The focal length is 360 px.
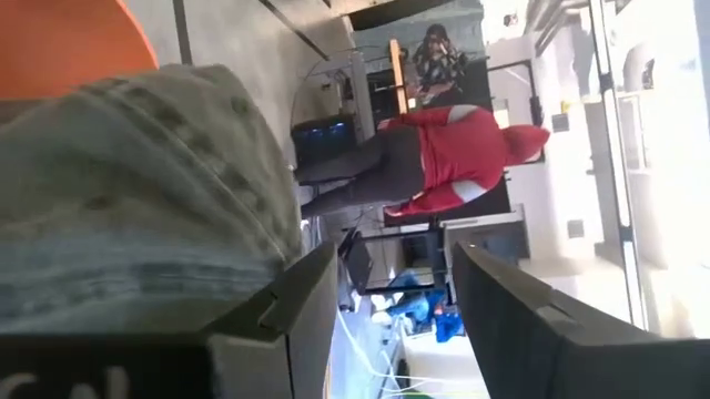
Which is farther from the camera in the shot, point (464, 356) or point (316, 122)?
point (464, 356)

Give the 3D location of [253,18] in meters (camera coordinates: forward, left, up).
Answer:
(2.427, 0.685, 1.225)

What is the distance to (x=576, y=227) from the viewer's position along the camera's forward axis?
11.977ft

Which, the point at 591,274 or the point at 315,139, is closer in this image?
the point at 315,139

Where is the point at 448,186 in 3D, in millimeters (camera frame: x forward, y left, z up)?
(1864, -487, 63)

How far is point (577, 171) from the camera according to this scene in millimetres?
3570

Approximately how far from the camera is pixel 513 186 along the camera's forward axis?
3746 millimetres

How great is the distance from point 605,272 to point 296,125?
3371mm

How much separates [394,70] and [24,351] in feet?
10.15

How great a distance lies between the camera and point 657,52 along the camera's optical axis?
276.6 cm

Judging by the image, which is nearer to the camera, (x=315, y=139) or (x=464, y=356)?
(x=315, y=139)

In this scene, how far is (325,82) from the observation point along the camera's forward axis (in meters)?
3.49

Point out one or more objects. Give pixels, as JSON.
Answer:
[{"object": "hat", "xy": [133, 188]}]

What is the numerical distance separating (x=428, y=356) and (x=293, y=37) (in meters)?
4.39

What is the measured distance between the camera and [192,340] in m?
0.04

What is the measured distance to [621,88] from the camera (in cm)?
311.8

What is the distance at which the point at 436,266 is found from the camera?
3.13 meters

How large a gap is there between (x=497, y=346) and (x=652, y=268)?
422.5 centimetres
